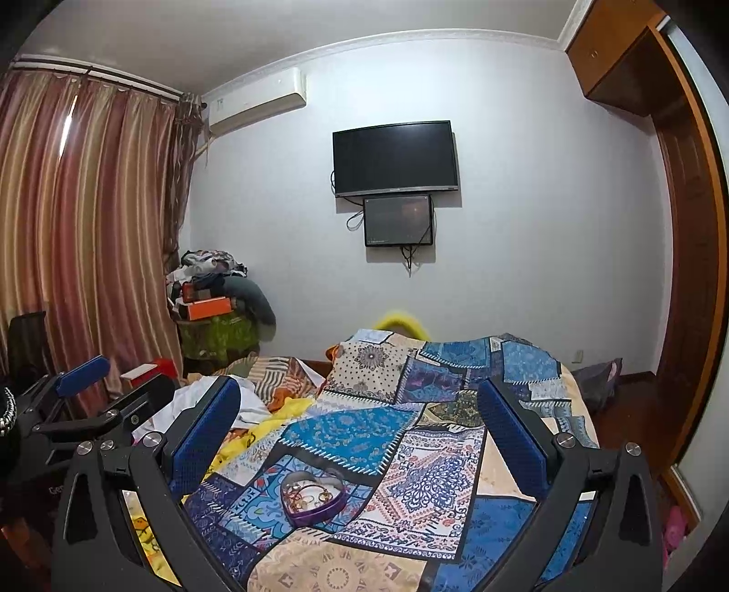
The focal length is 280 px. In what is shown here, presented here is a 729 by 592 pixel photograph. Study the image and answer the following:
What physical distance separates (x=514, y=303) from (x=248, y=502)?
1634mm

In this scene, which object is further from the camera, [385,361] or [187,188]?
[187,188]

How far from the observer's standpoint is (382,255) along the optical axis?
1.675 m

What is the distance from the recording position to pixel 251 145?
1.789 metres

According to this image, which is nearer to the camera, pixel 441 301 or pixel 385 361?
pixel 385 361

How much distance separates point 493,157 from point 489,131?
17.3 cm

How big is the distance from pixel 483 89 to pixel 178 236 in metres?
2.495

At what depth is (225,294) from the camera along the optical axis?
5.413ft

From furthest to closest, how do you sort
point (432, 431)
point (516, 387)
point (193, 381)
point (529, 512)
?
point (193, 381), point (516, 387), point (432, 431), point (529, 512)

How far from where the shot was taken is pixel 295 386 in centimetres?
116.4

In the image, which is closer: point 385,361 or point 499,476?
point 499,476

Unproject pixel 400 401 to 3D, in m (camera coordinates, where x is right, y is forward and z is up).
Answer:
(0.129, 0.766, -0.287)

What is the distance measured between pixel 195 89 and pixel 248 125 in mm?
743

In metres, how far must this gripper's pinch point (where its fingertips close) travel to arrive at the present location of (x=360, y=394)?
0.700

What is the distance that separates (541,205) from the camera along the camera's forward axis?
4.362ft

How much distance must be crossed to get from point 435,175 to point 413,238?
39.0 cm

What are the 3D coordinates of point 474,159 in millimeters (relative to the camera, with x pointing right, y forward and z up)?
(704, 1398, 833)

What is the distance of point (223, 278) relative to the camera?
1.659 m

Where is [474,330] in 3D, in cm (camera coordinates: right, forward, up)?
(72.1, 160.0, -17.9)

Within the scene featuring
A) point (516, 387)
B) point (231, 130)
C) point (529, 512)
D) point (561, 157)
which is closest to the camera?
point (529, 512)

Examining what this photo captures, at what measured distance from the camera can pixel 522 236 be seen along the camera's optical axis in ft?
4.602

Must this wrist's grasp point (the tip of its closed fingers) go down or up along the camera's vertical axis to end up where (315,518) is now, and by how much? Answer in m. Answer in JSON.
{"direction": "down", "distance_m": 0.270}

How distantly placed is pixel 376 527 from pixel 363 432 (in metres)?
0.274

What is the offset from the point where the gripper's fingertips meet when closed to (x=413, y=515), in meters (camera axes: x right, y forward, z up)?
(0.074, 0.154, -0.243)

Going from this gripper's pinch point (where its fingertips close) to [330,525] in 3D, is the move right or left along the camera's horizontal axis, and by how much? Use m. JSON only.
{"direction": "left", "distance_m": 0.036}

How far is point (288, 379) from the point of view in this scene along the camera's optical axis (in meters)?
1.184

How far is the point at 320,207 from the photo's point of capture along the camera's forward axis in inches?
67.91
